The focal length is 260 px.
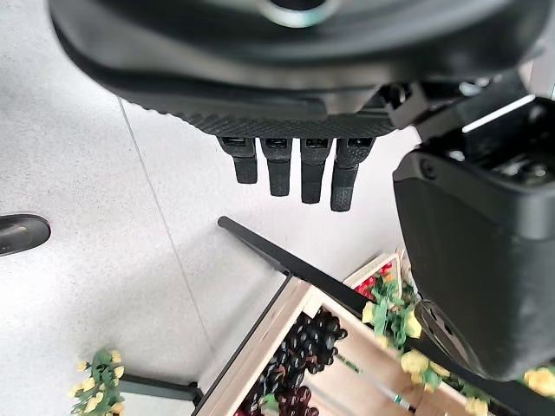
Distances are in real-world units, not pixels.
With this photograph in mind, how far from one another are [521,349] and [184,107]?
9.7cm

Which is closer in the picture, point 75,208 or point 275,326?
point 275,326

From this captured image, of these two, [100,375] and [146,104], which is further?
[100,375]

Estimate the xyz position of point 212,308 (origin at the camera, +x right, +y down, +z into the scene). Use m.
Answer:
(-0.218, 0.251, 0.731)

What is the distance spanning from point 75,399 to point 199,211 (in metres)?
0.475

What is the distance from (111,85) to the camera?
55 millimetres

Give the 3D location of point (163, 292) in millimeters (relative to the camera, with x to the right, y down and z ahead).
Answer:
(-305, 179, 628)

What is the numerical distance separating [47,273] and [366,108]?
0.636 m

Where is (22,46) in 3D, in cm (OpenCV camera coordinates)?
(-40.9, -26.0, 38.6)

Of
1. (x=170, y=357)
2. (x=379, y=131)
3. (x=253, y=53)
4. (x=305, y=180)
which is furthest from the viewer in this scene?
(x=170, y=357)

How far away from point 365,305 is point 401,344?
0.210 ft

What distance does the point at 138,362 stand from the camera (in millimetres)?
630

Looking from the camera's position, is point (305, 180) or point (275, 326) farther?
point (275, 326)

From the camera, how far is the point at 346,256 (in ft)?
3.639

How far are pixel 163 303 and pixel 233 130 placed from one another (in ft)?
2.178

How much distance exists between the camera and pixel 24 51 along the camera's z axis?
39.0 cm

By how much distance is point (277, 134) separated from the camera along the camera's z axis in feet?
0.298

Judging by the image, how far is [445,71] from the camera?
49 mm

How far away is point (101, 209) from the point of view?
1.667 ft

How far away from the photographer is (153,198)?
0.561m

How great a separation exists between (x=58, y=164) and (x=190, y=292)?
387 mm

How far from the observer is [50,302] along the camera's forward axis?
492 mm

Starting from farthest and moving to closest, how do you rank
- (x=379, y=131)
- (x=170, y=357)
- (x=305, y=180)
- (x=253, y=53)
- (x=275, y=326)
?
(x=170, y=357) > (x=275, y=326) > (x=305, y=180) > (x=379, y=131) > (x=253, y=53)
